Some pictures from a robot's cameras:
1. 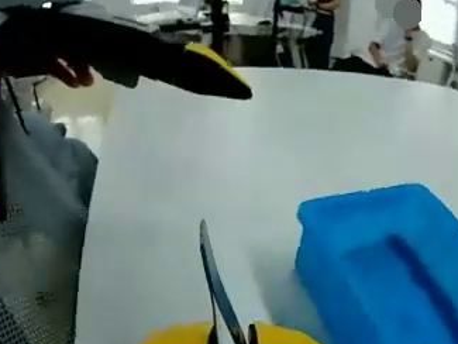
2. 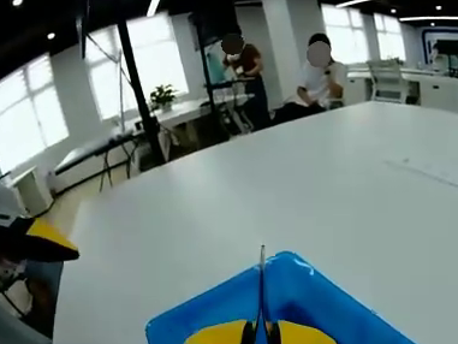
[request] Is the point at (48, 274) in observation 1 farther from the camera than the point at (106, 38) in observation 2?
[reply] No.
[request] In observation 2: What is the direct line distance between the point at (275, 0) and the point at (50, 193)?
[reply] About 4.770 m.
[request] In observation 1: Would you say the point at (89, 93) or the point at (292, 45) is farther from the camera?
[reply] The point at (89, 93).
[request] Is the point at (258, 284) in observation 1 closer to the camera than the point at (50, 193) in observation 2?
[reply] Yes.
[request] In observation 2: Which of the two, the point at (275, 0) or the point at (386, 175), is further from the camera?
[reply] The point at (275, 0).
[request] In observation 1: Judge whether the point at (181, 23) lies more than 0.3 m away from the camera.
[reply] Yes.
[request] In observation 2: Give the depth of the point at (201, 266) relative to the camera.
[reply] About 0.269 m.
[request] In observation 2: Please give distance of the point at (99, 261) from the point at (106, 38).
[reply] About 4.373 m.
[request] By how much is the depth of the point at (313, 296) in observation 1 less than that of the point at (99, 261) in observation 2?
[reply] 0.146 m.
